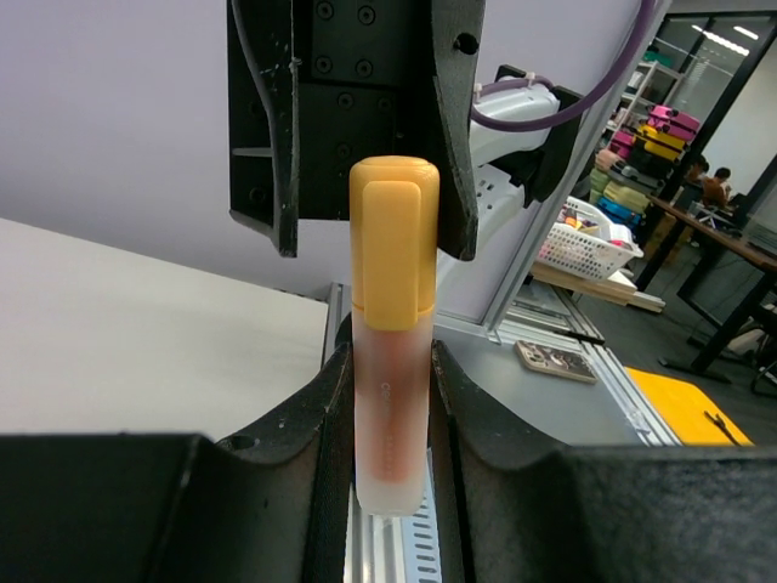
What is the depth value of the yellow-orange cap at column 395, row 188? Tell me briefly. Answer: Depth: 0.119 m.
Give your best guess for how wide the yellow-orange cap at column 395, row 188 is. Tell me briefly. Answer: That'd be about 0.023 m.
Guess the length of the yellow-orange cap at column 395, row 188. Tell me briefly. Answer: around 0.046 m
